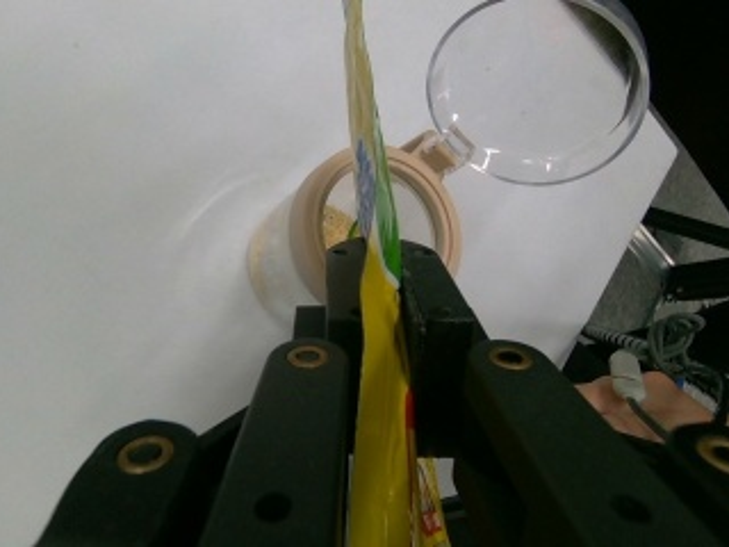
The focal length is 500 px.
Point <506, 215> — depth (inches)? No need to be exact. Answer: 15 in
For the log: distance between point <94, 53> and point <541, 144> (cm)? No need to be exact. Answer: 24 cm
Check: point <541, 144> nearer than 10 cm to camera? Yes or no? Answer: no
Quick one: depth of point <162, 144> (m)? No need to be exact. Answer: 0.27 m
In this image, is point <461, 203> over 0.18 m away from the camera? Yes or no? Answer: yes
